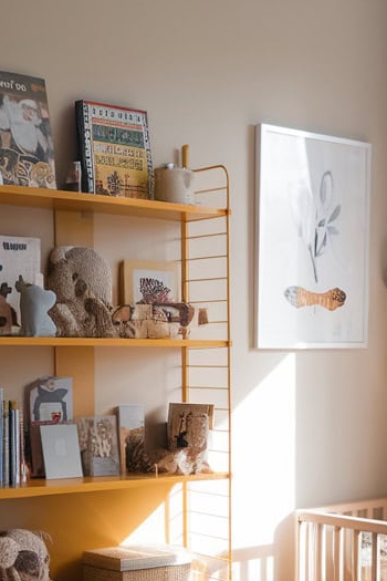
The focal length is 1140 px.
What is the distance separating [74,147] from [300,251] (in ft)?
2.85

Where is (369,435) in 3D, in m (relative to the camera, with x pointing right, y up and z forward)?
(0.60, -0.49, 3.82)

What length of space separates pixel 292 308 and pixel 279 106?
617mm

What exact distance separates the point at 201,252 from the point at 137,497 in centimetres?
74

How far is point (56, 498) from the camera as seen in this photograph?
2988 mm

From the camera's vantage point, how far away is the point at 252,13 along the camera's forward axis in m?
3.54

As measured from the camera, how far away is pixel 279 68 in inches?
142

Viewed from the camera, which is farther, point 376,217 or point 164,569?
point 376,217

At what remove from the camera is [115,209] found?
309cm

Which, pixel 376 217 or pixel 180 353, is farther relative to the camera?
pixel 376 217

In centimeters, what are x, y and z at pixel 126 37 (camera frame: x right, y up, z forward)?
(-18, 68, 322)

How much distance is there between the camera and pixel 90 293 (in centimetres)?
299

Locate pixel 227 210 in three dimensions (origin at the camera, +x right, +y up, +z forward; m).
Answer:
(0.09, 0.21, 3.13)

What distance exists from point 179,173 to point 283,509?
1.14 meters

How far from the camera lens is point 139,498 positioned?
10.4 feet

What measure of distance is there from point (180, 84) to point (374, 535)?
1.38 m

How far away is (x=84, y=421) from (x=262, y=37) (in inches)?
52.2

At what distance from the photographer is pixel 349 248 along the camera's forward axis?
376cm

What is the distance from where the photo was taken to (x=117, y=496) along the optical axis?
312 centimetres

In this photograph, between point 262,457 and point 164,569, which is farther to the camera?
point 262,457

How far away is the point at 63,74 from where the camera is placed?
3.08m
